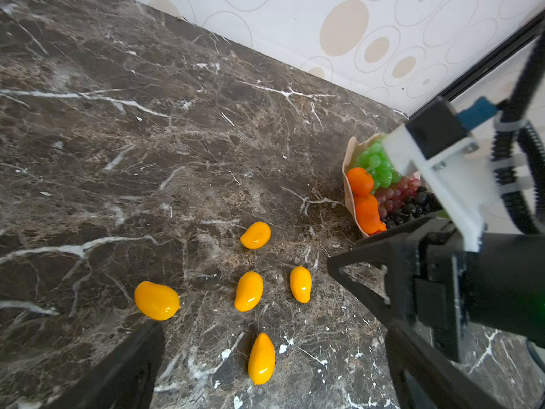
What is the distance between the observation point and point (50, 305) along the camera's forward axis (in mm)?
179

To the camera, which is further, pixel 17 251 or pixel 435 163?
pixel 17 251

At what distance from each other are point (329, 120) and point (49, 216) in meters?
0.466

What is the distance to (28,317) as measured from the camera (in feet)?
0.562

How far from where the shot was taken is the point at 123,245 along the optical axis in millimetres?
218

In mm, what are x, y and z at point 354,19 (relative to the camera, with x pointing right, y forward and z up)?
(171, 471, 358)

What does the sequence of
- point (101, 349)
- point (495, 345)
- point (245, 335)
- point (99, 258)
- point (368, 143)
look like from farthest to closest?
point (495, 345) > point (368, 143) > point (245, 335) > point (99, 258) > point (101, 349)

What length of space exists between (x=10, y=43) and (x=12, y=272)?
0.232 meters

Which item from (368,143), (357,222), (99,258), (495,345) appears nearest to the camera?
(99,258)

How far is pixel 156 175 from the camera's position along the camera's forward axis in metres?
0.261

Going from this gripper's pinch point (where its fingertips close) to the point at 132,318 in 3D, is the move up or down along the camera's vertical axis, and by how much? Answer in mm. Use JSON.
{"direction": "down", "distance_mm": 42}

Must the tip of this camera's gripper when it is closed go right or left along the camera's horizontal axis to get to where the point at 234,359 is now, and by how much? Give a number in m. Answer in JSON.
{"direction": "left", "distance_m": 0.037}

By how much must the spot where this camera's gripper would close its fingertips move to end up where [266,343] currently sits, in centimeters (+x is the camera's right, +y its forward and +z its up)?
(-0.5, 13.1, -7.7)

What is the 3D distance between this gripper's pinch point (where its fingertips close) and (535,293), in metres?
0.140

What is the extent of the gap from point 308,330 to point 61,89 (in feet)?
1.226

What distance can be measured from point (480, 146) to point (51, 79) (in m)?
0.395

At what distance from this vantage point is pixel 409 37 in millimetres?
527

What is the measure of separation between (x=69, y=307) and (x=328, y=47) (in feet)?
1.958

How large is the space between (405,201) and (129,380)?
449mm

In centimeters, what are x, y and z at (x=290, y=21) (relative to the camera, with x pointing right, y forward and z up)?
(3.5, 45.1, 33.7)

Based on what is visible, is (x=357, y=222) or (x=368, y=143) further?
(x=368, y=143)

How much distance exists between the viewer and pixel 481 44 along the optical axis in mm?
578

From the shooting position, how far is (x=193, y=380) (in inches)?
7.96

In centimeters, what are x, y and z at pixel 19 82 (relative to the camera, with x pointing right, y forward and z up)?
(-25.5, 23.2, 11.4)

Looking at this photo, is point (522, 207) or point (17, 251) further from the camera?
point (17, 251)

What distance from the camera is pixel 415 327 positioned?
151mm

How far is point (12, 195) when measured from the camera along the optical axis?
0.639ft
